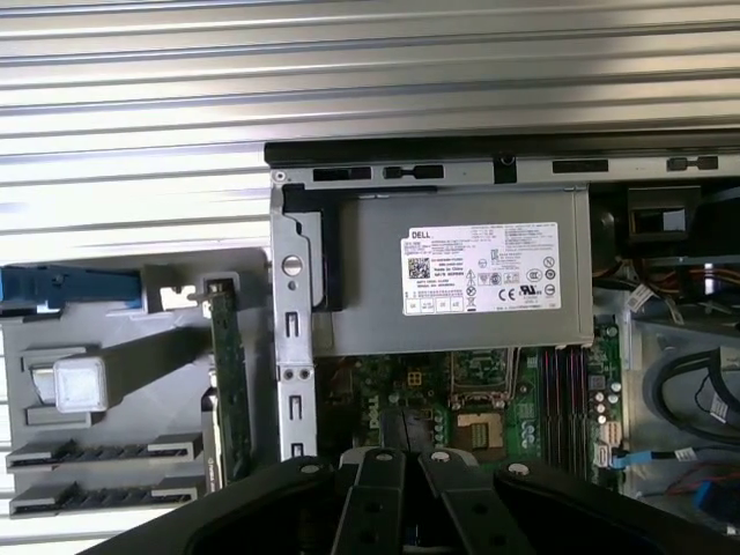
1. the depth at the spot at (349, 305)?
8.7 inches.
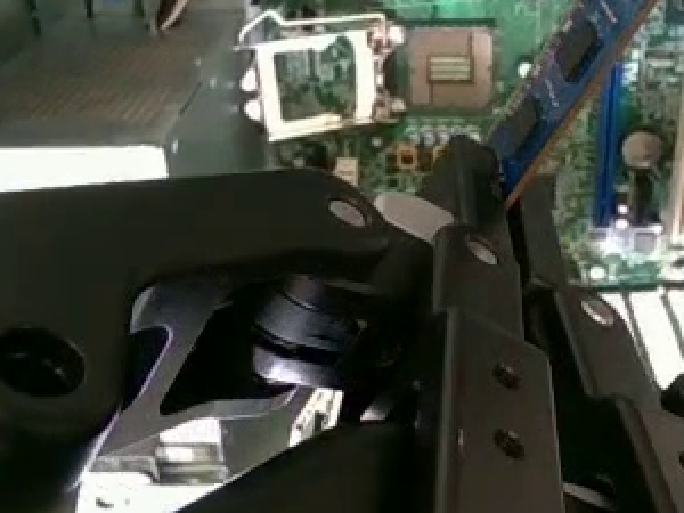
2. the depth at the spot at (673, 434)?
3.6 inches.
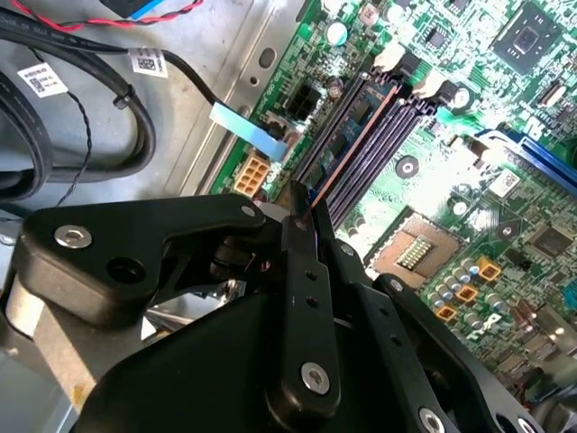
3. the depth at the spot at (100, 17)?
5.9 inches.
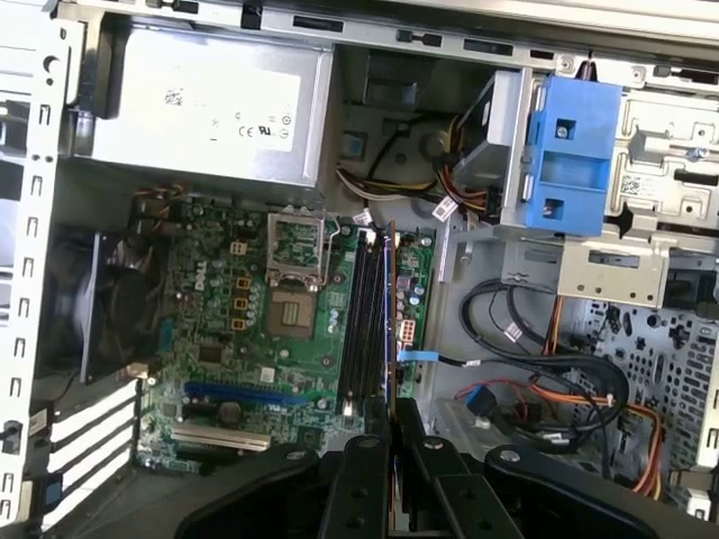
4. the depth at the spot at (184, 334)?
15.7 inches.
